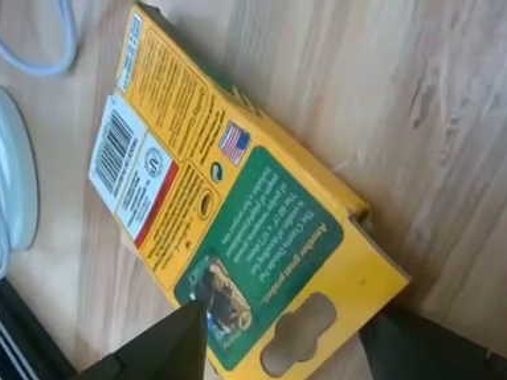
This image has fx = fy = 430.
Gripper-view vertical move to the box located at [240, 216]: Up
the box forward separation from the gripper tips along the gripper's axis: 0.013 metres
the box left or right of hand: Left
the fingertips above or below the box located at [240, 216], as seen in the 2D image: Below
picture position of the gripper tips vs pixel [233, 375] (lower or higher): Higher
